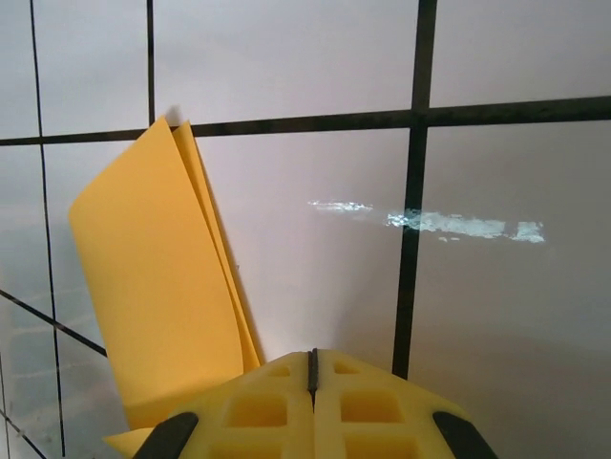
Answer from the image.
**Question:** Estimate how far from the lens the paper at (158, 288) is.
**Answer:** About 14.4 cm.

**Question:** Is point (511, 120) at less than 10 cm from the camera?
**Answer:** Yes.

**Question:** More than 10 cm between the camera and point (577, 301)?
**Answer:** No.

**Question:** Along the viewing direction, how far away is point (423, 285)?
**Answer:** About 8.5 cm.

